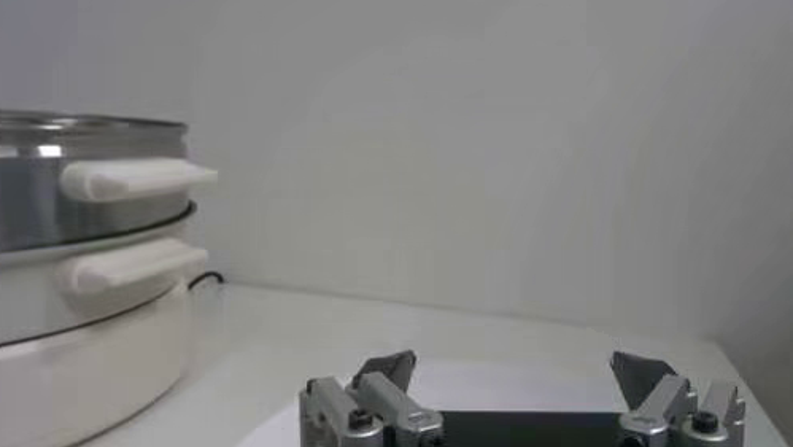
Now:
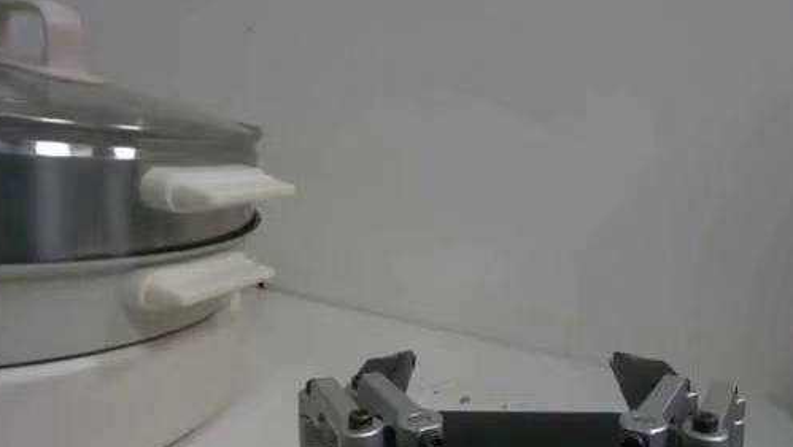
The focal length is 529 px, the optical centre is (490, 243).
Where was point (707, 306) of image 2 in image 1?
[637, 259]
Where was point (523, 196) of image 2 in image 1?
[457, 171]
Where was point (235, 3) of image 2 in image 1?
[166, 6]
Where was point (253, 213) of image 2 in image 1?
[188, 203]
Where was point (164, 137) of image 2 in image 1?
[85, 134]
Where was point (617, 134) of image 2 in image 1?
[539, 105]
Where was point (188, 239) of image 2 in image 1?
[119, 227]
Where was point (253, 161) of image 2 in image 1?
[181, 153]
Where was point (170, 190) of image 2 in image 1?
[89, 181]
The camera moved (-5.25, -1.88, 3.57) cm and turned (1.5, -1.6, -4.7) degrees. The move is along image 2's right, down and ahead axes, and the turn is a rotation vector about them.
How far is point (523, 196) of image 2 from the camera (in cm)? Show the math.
In image 1: (457, 171)
Lens distortion: small
Corrected for the turn = (457, 171) rotated by (-1.5, 1.6, 4.7) degrees = (477, 183)
Parallax in x = 477 − 523 = -46 px
Pixels from centre = 477 − 490 = -13 px
Depth = (focal length × move right − pixels from centre × move ahead) / parallax = (529 × (-5.25) − (-13) × 3.57) / (-46) = (-2777.25 − (-46.41)) / (-46) = -2730.84 / (-46) = 59.4 cm
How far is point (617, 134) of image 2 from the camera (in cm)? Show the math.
In image 1: (539, 105)
Lens distortion: small
Corrected for the turn = (539, 105) rotated by (-1.5, 1.6, 4.7) degrees = (564, 124)
Parallax in x = 564 − 617 = -53 px
Pixels from centre = 564 − 490 = 74 px
Depth = (focal length × move right − pixels from centre × move ahead) / parallax = (529 × (-5.25) − 74 × 3.57) / (-53) = (-2777.25 − 264.18) / (-53) = -3041.43 / (-53) = 57.4 cm
